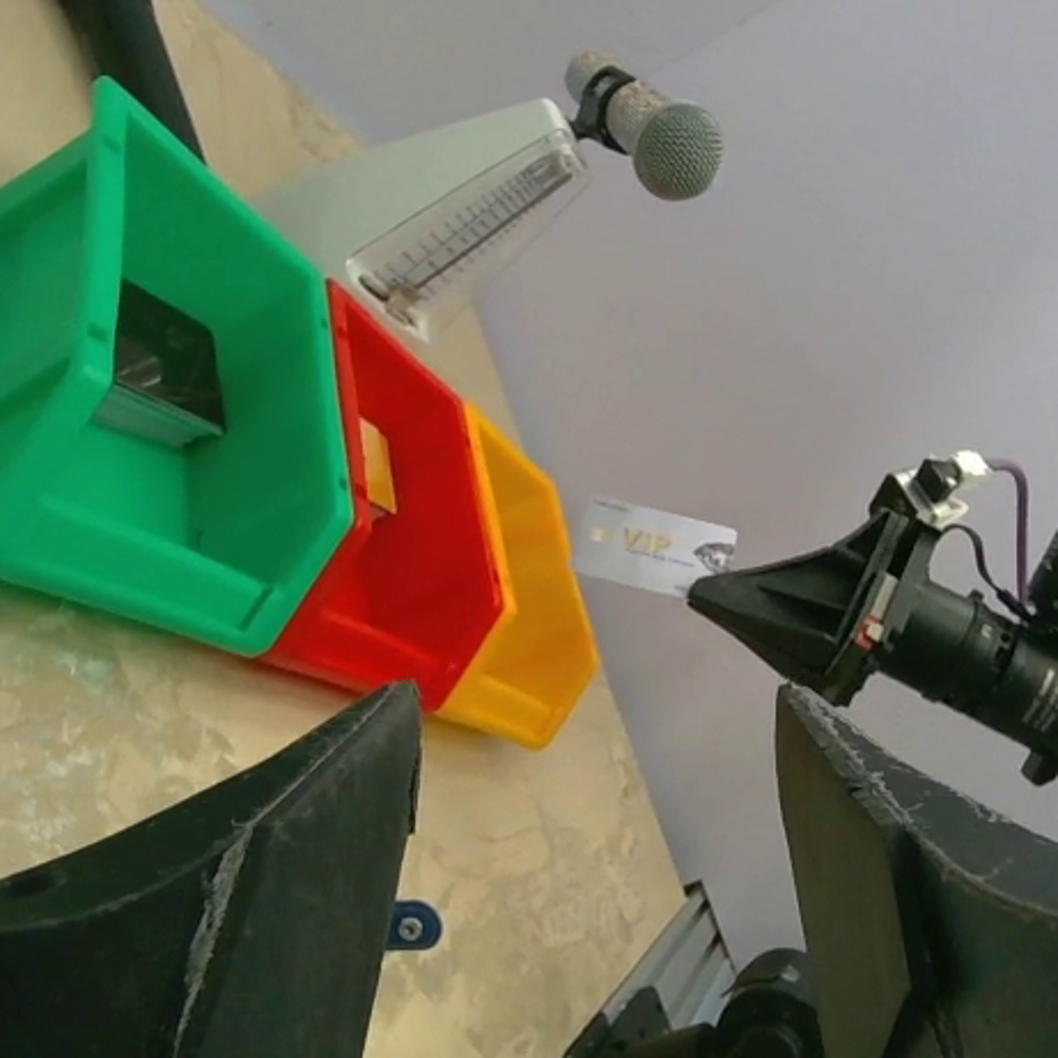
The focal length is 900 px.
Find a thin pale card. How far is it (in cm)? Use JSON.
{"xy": [632, 545], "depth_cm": 47.6}
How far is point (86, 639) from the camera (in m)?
0.313
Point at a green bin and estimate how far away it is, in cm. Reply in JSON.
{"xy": [81, 230], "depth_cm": 29.6}
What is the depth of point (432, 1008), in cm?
41.0
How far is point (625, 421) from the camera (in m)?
0.843
